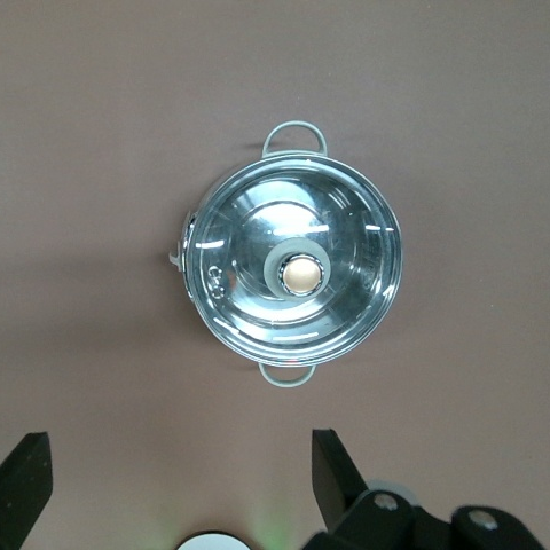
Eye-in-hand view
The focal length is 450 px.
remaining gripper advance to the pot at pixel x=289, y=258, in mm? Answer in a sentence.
Depth-wise, along the approach, the pot at pixel x=289, y=258 lies in front of the fingers by 291 mm.
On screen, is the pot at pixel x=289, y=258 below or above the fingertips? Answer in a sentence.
The pot at pixel x=289, y=258 appears above the fingertips in the image.
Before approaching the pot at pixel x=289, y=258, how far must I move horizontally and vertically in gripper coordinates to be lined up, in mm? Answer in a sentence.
The alignment correction needed for the pot at pixel x=289, y=258 in the tool frame is 92 mm to the right and 45 mm up.
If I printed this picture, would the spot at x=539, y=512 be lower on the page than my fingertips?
Yes.
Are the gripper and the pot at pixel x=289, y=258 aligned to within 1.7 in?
No.
